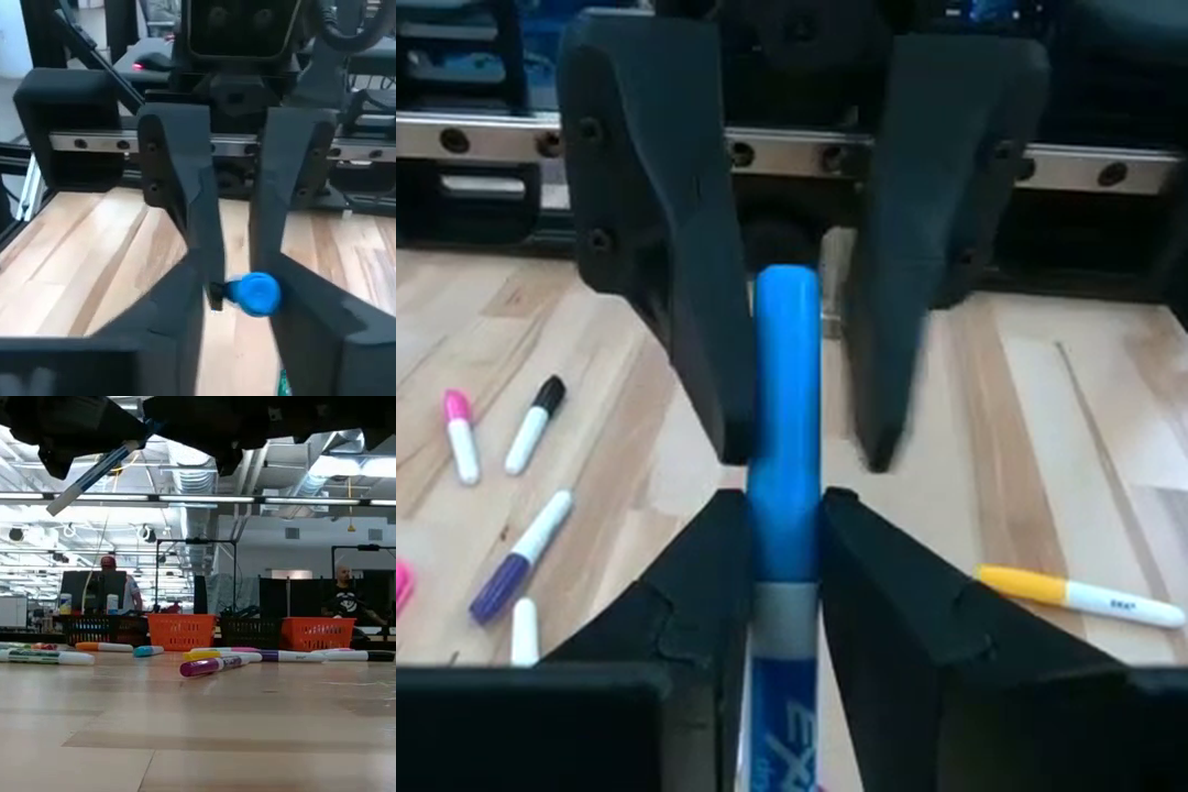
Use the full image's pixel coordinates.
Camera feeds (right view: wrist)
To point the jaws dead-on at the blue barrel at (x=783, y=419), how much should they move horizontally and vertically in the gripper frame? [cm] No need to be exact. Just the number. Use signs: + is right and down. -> 0, -2
